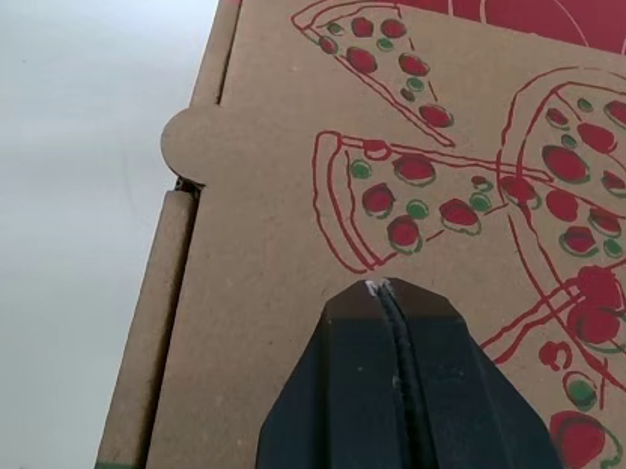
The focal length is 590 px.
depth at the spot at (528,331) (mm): 108
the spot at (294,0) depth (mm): 145
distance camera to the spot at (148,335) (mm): 95
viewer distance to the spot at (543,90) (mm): 145
